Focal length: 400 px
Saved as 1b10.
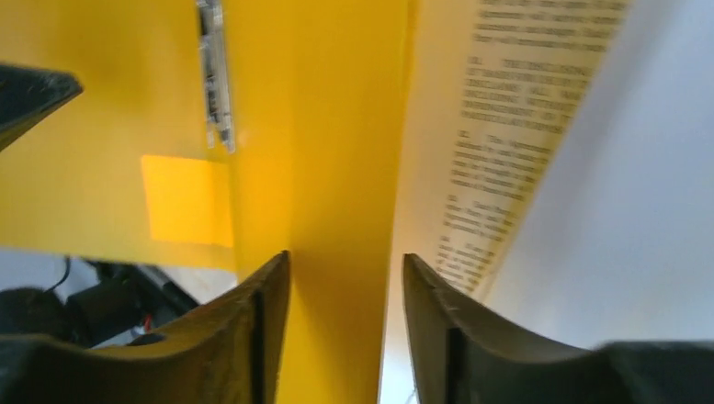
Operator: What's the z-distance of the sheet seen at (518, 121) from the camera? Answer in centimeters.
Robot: Approximately 15.9 cm.
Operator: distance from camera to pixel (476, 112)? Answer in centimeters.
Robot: Approximately 16.9 cm.
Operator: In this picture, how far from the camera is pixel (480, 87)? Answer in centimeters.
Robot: Approximately 16.4 cm.
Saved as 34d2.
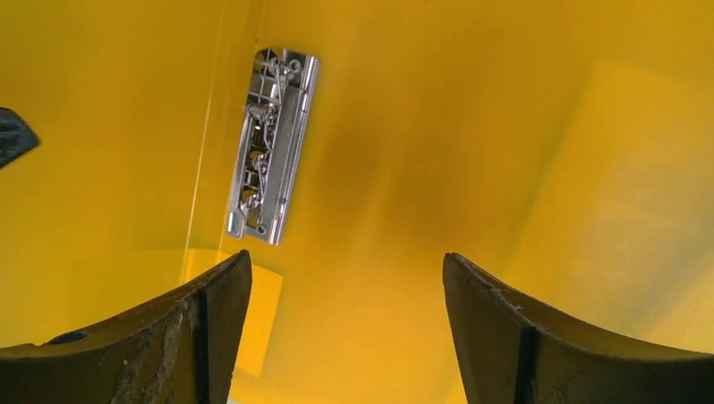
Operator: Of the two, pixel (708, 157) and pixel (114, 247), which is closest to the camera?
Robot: Pixel (708, 157).
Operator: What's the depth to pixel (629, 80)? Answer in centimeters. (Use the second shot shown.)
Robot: Approximately 17.0 cm.
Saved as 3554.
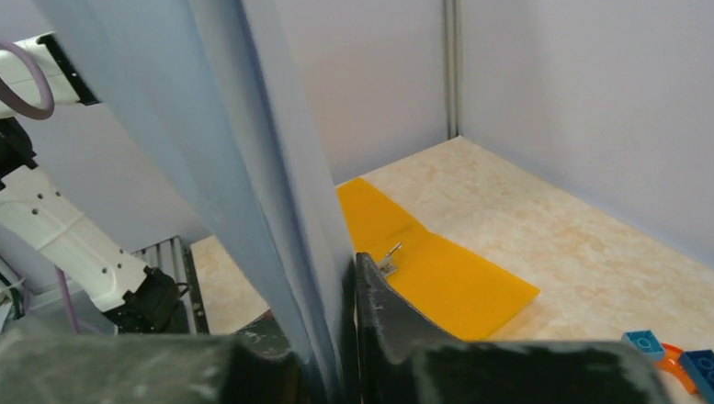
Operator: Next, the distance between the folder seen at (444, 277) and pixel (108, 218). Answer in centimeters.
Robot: Approximately 65.8 cm.
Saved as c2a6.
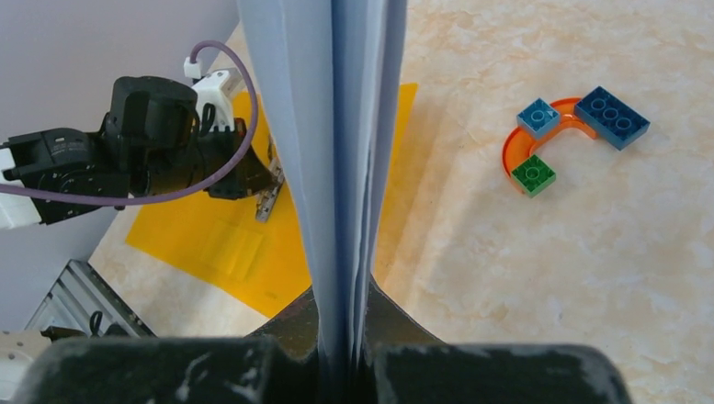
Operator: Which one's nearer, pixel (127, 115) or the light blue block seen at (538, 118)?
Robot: Pixel (127, 115).
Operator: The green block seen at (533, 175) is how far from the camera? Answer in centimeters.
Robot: Approximately 42.0 cm.
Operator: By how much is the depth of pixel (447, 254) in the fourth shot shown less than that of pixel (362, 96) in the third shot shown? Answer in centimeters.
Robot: 44.8 cm.
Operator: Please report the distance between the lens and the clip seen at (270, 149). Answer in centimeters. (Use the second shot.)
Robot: Approximately 20.3 cm.
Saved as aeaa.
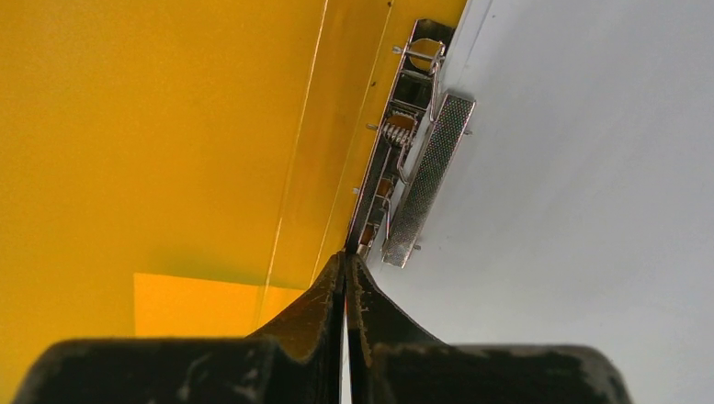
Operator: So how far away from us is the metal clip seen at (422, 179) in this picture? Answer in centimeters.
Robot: Approximately 13.1 cm.
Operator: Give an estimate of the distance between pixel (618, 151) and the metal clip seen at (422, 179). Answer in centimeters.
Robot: Approximately 6.3 cm.
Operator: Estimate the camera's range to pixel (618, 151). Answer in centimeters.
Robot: Approximately 12.7 cm.
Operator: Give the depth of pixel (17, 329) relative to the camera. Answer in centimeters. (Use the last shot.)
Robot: Approximately 19.1 cm.
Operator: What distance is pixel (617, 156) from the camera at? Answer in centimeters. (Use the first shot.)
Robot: Approximately 14.1 cm.
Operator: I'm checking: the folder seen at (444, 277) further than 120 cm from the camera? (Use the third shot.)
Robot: No.
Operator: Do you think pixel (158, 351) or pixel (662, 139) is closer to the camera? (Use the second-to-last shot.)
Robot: Pixel (158, 351).
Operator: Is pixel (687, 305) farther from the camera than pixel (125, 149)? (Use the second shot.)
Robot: No.
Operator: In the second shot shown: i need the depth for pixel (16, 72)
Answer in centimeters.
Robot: Approximately 22.7 cm.
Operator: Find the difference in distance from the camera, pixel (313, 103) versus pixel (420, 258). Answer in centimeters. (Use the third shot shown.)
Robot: Approximately 16.6 cm.
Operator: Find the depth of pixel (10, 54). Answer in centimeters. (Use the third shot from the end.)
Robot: Approximately 32.7 cm.
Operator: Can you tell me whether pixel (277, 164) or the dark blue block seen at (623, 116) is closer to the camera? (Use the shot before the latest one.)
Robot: The dark blue block seen at (623, 116).
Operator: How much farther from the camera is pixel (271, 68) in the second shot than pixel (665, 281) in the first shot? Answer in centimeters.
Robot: 5.3 cm.
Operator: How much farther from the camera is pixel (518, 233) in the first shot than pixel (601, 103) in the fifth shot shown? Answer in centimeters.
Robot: 5.2 cm.
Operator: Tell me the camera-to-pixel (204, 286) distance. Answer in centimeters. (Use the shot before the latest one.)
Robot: Approximately 59.2 cm.
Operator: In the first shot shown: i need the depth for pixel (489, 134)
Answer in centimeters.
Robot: Approximately 16.8 cm.
